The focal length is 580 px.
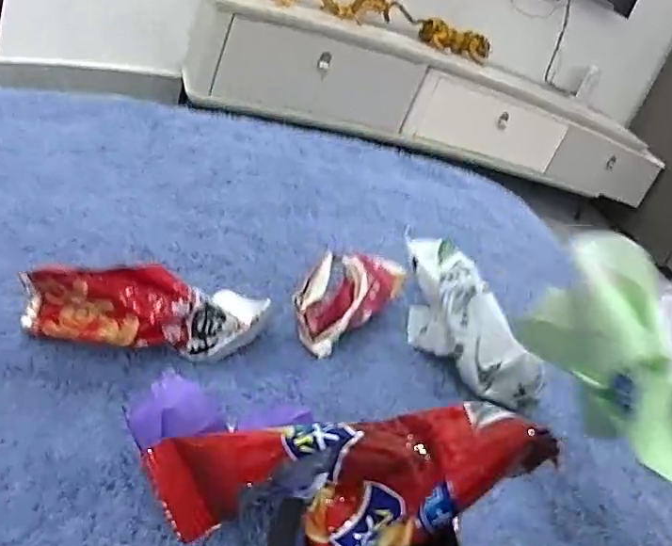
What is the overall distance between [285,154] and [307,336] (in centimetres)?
22.1

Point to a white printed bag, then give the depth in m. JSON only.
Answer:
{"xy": [468, 332], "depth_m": 0.266}

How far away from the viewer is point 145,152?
0.394 m

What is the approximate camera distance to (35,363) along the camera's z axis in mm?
222

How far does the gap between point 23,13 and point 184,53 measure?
0.523 metres

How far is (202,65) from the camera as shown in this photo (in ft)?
4.627

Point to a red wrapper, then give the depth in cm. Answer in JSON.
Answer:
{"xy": [110, 318], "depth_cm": 22.8}

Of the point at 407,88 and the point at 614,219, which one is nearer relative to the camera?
the point at 407,88

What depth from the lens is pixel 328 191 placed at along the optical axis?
0.429m

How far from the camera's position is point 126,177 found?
362mm

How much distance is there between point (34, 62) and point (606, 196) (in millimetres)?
2240

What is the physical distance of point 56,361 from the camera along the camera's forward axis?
0.228 meters

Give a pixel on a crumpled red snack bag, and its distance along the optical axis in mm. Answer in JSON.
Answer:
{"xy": [374, 483], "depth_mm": 104}

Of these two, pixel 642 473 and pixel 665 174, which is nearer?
pixel 642 473

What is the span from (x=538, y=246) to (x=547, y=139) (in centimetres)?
153.5

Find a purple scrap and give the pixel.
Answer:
[176, 417]

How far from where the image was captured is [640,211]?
2185 mm

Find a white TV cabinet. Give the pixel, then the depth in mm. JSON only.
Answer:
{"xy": [421, 88], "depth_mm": 1619}

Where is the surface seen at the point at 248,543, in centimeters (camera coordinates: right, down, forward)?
(-3.3, 9.6, 19.0)

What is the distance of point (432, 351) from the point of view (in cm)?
30.1

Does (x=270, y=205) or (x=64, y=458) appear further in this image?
(x=270, y=205)

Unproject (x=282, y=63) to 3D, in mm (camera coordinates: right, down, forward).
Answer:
(-142, -555, 1454)

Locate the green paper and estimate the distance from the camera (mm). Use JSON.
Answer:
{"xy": [618, 351], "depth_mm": 176}
